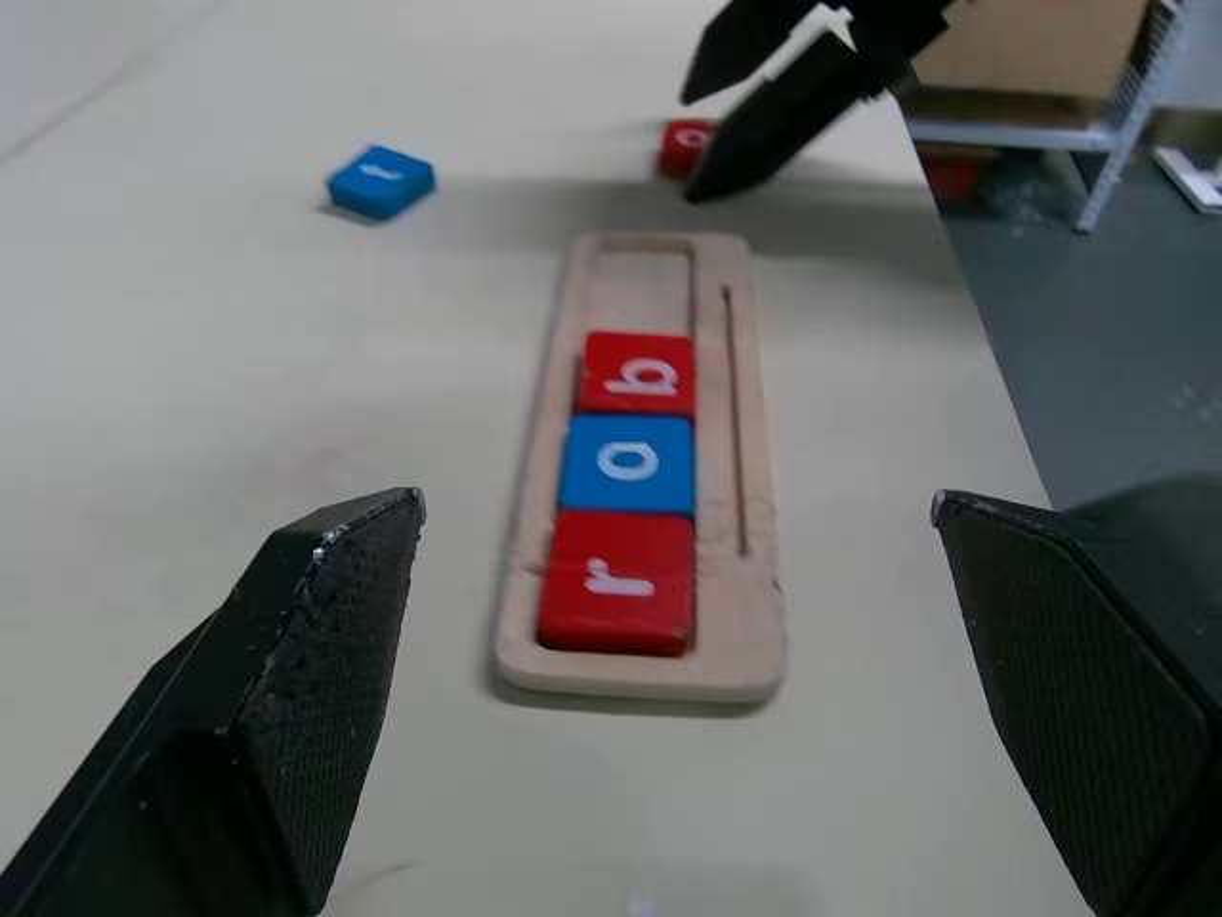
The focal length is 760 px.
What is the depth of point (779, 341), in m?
0.233
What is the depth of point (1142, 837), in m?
0.063
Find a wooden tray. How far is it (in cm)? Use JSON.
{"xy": [659, 285], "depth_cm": 24.8}
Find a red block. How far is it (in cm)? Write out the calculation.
Location: (621, 568)
Edge pixels: (547, 579), (692, 587)
Size in the image = √((692 - 547)² + (587 - 579)²) = 145 px
Physical size ≈ 3.1 cm
Distance from the camera = focal length × physical size / size in the image = 760 × 3.1 / 145 = 16.2 cm
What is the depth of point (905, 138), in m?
0.334
